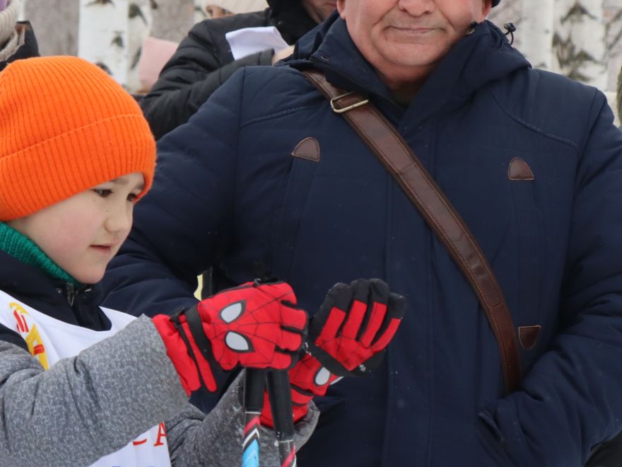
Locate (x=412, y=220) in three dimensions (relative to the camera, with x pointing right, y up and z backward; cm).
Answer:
(17, 2, -474)

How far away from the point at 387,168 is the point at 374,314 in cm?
76

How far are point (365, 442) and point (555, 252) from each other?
0.49 m

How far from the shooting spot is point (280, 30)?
718cm

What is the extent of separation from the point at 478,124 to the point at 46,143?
85 centimetres

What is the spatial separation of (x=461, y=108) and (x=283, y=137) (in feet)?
1.07

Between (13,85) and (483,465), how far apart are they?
1.02 m

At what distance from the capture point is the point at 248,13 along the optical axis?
8512mm

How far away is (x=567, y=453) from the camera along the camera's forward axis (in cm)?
459

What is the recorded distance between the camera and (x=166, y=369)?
3.88m

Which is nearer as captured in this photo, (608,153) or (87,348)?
(87,348)

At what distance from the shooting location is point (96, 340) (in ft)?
14.7

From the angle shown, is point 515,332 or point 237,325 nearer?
point 237,325

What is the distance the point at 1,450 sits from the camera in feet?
12.6

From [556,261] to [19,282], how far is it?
3.40ft

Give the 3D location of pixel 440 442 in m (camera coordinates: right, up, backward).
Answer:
(0.22, -0.35, -4.61)

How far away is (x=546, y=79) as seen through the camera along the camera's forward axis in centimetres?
508

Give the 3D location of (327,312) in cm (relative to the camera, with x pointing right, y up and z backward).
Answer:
(2, -12, -407)

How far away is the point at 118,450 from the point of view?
13.3 feet

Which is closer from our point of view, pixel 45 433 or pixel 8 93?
pixel 45 433

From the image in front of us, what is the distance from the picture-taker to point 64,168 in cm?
446
